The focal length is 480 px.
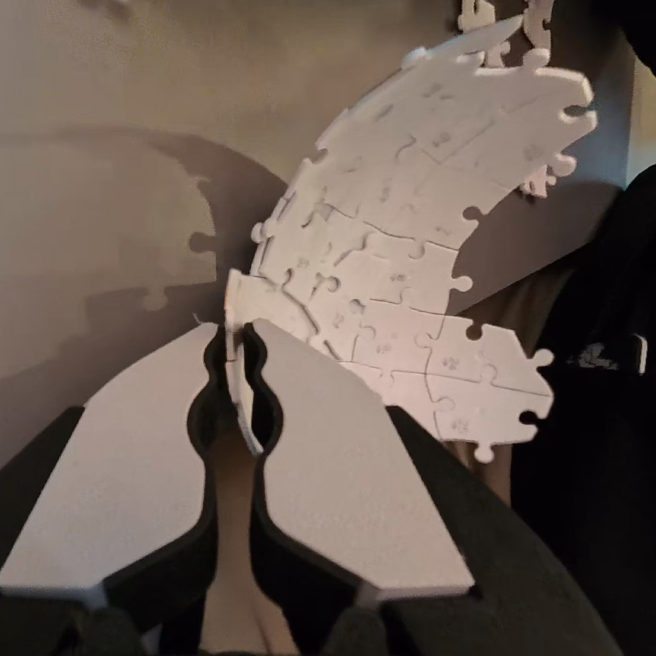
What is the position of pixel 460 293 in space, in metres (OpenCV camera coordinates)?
(0.060, -0.015, 0.251)

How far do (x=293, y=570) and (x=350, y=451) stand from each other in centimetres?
2.4

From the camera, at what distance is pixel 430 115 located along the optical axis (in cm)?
14.8

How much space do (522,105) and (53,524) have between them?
15.7 centimetres

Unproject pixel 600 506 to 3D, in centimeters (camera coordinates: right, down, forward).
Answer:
(13.8, 9.6, 27.7)

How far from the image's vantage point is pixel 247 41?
15.4cm

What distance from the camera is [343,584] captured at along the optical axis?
0.063m

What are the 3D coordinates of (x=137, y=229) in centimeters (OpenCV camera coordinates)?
(-5.5, -2.7, 12.9)

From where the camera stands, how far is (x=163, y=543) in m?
0.062

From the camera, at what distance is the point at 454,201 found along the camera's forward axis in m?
0.177

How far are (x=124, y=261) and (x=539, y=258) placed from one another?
0.842 ft

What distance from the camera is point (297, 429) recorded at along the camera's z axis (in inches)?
3.45

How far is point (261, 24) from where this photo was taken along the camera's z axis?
0.157 metres

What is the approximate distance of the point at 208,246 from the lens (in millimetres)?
146

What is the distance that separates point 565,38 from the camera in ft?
1.024
